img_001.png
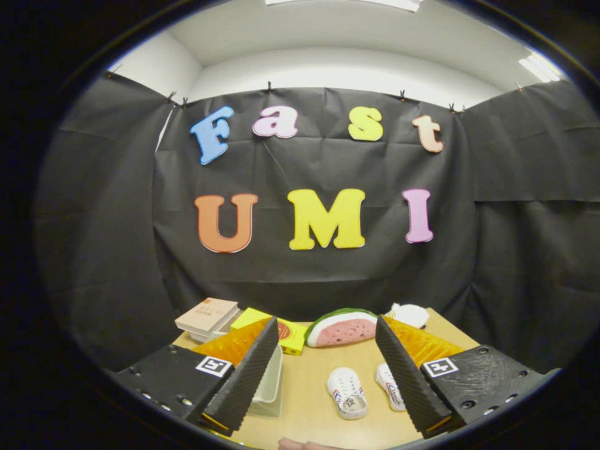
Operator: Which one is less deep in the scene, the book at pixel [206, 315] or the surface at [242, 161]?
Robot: book at pixel [206, 315]
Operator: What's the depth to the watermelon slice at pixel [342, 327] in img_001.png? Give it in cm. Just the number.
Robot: 58.9
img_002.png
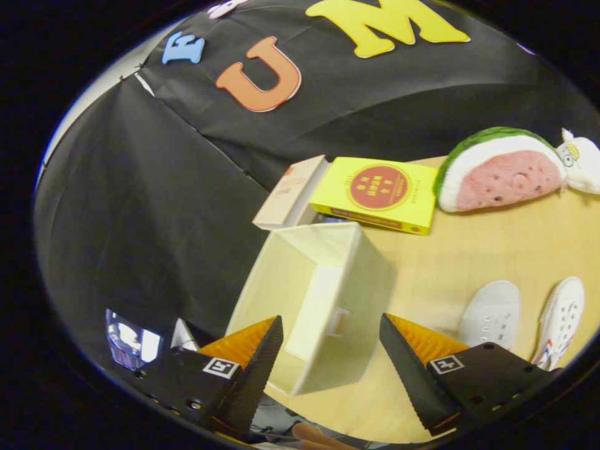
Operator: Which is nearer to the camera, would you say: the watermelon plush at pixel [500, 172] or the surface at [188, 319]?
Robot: watermelon plush at pixel [500, 172]
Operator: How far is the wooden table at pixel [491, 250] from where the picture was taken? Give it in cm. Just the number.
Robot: 21.7
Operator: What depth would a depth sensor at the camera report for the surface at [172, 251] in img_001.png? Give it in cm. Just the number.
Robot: 86.1
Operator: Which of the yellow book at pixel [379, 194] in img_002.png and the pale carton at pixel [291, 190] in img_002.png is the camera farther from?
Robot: pale carton
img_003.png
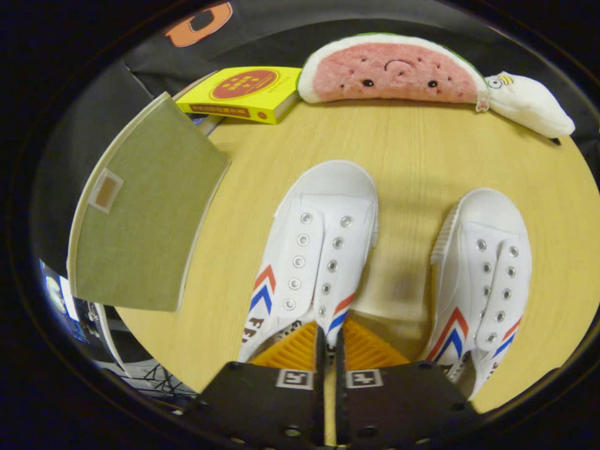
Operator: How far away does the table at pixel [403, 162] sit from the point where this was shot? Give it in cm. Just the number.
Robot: 18.5
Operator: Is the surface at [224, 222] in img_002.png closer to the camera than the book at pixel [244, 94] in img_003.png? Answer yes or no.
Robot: no
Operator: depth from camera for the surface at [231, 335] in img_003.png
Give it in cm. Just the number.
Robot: 17.7
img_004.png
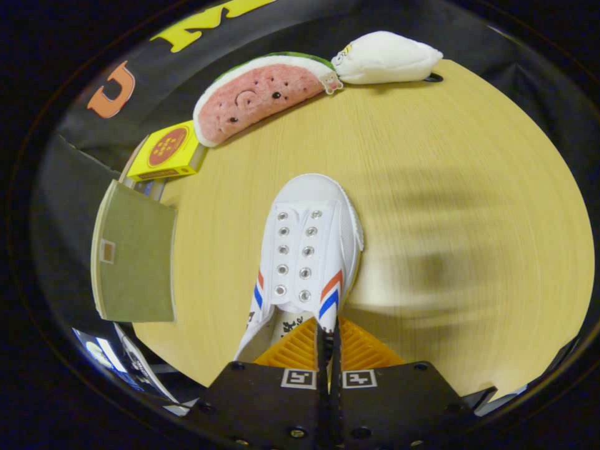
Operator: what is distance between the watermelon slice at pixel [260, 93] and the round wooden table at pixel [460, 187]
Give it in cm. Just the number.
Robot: 31.5
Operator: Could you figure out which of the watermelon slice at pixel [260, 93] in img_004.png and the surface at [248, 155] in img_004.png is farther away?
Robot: surface at [248, 155] in img_004.png
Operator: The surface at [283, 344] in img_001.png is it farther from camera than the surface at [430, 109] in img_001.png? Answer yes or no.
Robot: no
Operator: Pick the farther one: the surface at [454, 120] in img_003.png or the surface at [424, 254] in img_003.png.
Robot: surface at [454, 120] in img_003.png
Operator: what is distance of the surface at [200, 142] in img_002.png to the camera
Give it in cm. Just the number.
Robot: 75.3
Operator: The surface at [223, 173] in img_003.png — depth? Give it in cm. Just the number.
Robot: 27.9
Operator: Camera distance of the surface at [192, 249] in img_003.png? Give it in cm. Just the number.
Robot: 24.7
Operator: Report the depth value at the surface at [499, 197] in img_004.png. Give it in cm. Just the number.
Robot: 12.6
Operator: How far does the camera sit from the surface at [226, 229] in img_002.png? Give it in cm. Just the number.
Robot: 88.3
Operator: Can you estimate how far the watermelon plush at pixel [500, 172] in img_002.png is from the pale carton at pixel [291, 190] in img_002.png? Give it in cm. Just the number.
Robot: 46.0
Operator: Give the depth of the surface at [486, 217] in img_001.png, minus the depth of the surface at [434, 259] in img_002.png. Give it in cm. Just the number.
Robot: 42.4
